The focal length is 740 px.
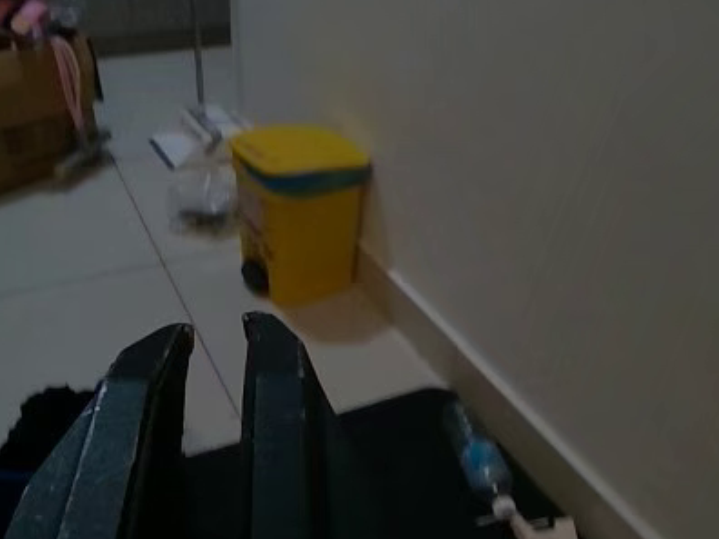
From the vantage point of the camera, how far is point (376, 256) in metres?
1.451

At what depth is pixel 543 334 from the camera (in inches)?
41.84

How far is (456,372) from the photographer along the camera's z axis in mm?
1258

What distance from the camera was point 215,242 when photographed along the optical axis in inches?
65.72

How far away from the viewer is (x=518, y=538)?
102.0cm

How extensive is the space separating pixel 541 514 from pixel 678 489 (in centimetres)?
21.9

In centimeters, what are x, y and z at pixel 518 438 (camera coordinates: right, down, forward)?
(23.4, 25.2, 113.5)

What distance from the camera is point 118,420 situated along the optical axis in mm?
80

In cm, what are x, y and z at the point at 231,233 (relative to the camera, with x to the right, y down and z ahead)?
(-30.3, -8.6, 170.5)

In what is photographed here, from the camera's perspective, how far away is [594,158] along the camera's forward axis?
0.918m

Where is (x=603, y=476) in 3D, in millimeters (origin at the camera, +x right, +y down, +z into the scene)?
(317, 270, 1006)

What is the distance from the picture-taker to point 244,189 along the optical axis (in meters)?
1.425

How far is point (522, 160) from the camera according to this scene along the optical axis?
103.3 centimetres
